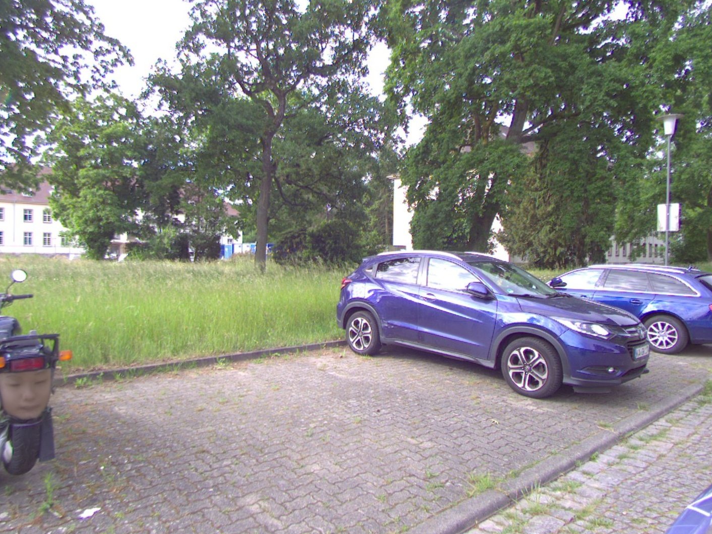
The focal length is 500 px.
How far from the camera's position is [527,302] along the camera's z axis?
6.08 meters

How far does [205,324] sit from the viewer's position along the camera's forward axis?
7339 millimetres

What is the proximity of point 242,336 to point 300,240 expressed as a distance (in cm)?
2728

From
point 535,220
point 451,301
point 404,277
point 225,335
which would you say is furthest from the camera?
point 535,220

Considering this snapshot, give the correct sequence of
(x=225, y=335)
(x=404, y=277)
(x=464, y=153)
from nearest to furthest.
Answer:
(x=225, y=335), (x=404, y=277), (x=464, y=153)

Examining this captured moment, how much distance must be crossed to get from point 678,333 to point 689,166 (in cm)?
4986

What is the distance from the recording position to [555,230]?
43.9 m

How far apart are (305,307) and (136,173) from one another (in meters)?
39.7

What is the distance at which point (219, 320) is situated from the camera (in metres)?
7.60

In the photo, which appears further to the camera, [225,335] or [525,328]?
[225,335]

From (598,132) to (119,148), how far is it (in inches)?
1500

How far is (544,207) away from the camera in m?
43.7

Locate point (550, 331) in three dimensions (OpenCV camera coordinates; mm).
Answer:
(2096, 678, 5757)

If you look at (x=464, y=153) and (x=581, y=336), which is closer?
(x=581, y=336)

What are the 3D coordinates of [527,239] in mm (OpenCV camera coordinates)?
(14731, -2336, 45495)

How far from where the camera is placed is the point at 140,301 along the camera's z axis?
7.92 m

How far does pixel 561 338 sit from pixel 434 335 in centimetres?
164

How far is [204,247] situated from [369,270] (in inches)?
1611

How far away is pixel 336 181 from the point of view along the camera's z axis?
28750mm

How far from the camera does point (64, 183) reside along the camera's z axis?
44.2m

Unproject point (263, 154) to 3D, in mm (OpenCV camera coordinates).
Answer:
(-4600, -5348, 24438)

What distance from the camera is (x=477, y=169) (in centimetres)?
2546

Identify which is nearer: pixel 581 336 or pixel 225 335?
pixel 581 336
